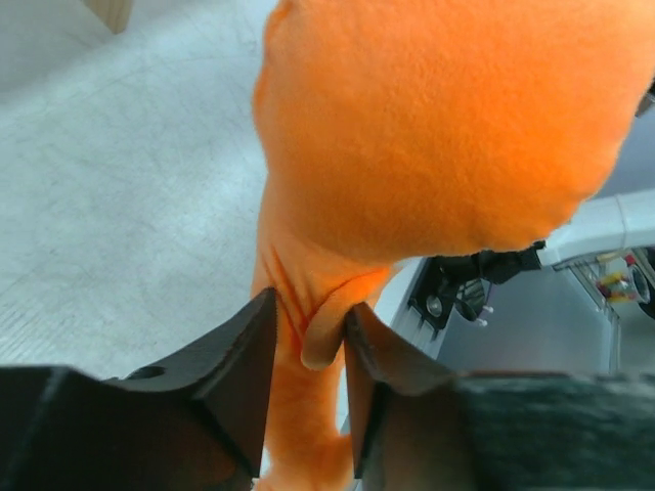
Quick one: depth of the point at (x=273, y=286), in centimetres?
Around 14.0 centimetres
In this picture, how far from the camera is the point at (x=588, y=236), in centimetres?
Around 43.9 centimetres
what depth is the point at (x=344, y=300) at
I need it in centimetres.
Around 12.5 centimetres
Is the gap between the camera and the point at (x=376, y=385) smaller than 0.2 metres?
Yes
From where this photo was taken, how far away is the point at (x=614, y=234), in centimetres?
Around 42.8 centimetres
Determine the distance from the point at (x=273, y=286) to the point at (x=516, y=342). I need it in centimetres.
Around 63.0 centimetres
